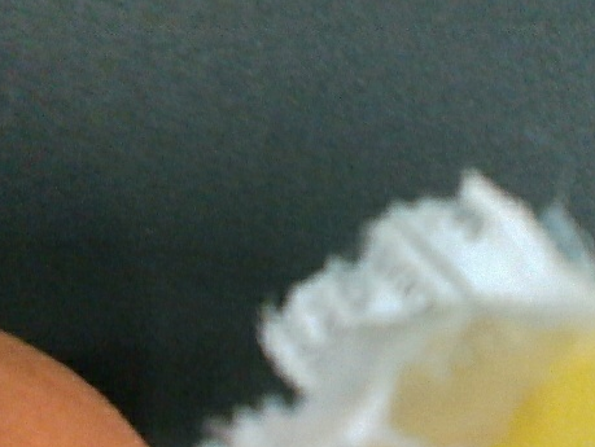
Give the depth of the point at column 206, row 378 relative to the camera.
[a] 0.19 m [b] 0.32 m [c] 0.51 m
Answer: a
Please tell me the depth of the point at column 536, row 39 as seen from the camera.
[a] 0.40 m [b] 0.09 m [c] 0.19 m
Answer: c
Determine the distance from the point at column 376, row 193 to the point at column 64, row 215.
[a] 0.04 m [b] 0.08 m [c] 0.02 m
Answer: b
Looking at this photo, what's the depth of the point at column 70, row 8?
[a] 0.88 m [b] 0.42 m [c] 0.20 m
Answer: c
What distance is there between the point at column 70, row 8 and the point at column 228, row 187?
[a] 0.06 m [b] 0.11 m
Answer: a
